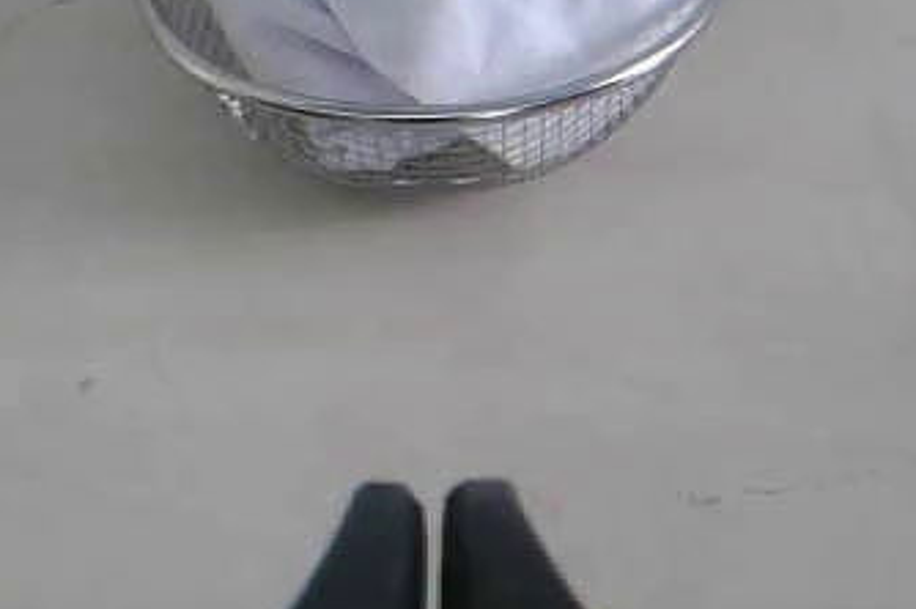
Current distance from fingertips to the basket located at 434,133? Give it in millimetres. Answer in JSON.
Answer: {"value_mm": 271}
